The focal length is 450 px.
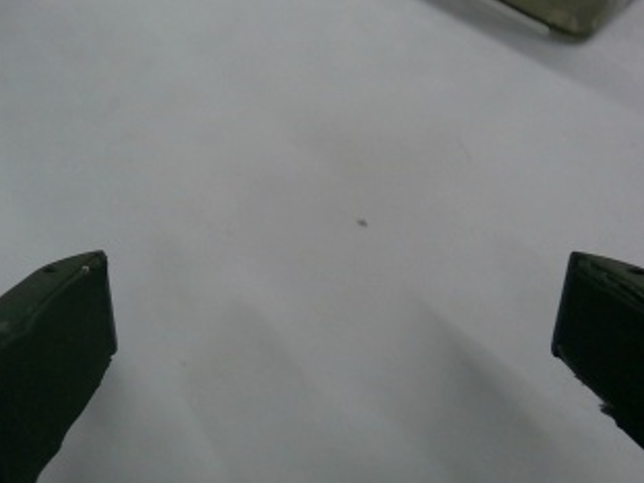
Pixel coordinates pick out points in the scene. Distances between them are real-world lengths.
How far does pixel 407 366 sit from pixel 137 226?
87 millimetres

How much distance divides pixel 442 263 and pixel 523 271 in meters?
0.023

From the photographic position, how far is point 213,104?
15.8 cm

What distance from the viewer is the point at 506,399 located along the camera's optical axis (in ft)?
0.374

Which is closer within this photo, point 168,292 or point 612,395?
point 612,395

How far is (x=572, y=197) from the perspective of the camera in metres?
0.147

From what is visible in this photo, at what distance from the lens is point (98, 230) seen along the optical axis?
0.426 feet

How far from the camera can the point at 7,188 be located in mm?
135

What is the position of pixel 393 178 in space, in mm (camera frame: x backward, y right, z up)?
(-146, 23, 20)

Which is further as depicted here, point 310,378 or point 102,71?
point 102,71

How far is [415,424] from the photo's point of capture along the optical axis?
11.0 centimetres

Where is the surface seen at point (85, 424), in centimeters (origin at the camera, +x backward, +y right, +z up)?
(-10.3, -5.7, -4.4)

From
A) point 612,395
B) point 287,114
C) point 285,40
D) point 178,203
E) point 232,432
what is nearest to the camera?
point 612,395

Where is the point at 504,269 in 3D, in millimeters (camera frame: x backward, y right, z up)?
(-132, 52, -8)

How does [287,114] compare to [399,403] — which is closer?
[399,403]

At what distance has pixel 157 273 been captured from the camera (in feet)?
0.407

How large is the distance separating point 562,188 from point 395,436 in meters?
0.096

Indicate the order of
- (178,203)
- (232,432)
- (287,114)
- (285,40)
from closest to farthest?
(232,432)
(178,203)
(287,114)
(285,40)

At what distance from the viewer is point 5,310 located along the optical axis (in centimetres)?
6.2

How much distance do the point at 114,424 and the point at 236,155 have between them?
0.087 m

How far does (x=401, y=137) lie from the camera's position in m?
0.155

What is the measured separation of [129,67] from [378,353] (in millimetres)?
139

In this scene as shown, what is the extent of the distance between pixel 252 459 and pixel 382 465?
3.0 cm
